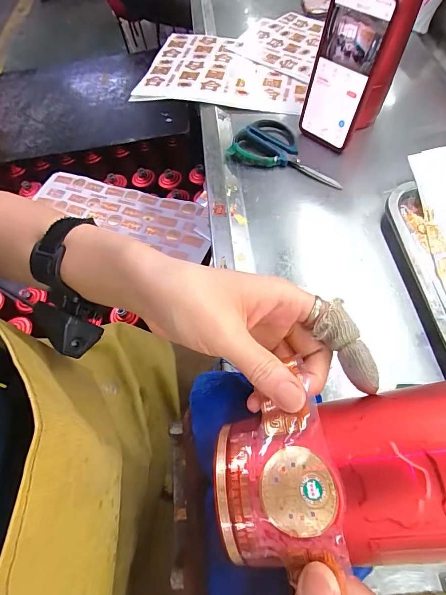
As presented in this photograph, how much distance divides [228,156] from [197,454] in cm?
38.0

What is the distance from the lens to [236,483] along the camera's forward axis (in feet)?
0.594

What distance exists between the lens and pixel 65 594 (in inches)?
6.38

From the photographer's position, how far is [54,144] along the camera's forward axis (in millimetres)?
1170

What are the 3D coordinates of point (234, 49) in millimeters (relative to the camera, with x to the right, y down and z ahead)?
(24, -460, 608)

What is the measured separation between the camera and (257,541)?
6.87 inches

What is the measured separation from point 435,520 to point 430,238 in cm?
30.9

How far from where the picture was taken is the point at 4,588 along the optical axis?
134 millimetres

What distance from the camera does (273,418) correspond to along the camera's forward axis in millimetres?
194

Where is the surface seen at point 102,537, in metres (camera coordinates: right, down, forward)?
(-0.065, 0.130, 0.191)

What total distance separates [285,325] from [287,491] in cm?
9.3

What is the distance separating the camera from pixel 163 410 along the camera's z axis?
1.429ft

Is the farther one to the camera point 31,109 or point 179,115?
point 31,109

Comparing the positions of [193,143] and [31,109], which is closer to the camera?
[193,143]

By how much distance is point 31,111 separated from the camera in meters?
1.270

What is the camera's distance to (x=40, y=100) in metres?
1.276

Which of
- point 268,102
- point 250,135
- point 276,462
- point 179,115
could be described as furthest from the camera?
point 179,115

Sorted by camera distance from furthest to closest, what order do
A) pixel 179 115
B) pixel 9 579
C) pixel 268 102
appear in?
1. pixel 179 115
2. pixel 268 102
3. pixel 9 579

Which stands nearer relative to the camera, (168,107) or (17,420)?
(17,420)

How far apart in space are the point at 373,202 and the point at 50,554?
1.474ft

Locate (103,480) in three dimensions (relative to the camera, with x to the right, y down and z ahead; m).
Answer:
(-0.066, 0.102, 0.196)

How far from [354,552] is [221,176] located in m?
0.405

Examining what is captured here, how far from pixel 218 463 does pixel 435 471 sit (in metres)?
0.115
